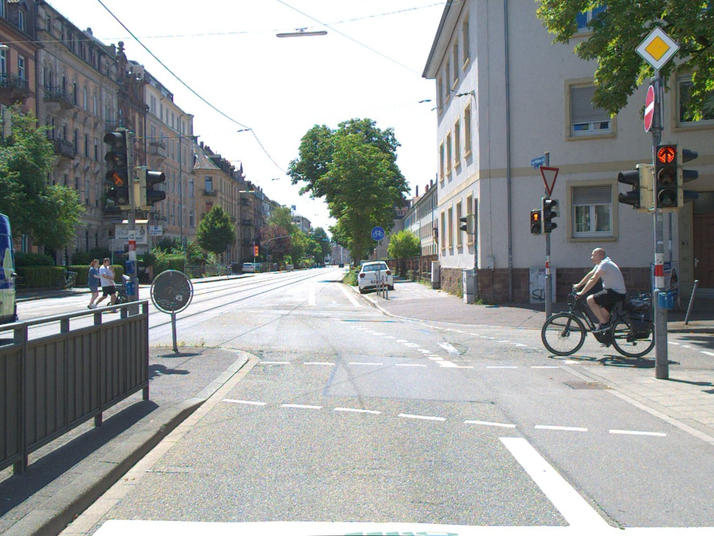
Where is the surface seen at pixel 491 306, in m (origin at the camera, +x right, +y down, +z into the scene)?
(4.14, 1.13, 22.15)

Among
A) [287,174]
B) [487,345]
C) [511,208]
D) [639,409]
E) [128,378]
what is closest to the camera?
[128,378]

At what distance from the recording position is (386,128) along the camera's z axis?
63.4 metres

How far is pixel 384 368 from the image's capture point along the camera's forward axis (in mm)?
10600

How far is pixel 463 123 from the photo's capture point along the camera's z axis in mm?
26095

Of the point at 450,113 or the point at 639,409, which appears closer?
the point at 639,409

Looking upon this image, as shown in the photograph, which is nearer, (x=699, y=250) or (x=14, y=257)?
(x=14, y=257)

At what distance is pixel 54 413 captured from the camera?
207 inches

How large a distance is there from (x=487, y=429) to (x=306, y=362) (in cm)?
486

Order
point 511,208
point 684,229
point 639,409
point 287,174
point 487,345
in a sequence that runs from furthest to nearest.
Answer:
1. point 287,174
2. point 511,208
3. point 684,229
4. point 487,345
5. point 639,409

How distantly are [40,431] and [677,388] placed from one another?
7.31 m

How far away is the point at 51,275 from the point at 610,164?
3083 centimetres

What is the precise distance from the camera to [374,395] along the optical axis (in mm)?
8524

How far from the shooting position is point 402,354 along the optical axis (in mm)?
12312

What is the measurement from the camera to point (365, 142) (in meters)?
62.9

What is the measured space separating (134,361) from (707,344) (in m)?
10.2

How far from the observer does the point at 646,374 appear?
1015cm

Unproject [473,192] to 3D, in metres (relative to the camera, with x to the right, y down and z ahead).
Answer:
(3.96, -2.45, 24.51)

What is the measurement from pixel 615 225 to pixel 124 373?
1822 centimetres

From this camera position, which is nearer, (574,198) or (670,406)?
(670,406)

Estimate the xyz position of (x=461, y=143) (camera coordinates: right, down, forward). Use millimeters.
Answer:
(3934, -4466, 27091)

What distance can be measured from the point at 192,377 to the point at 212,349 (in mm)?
2674

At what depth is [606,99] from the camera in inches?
635
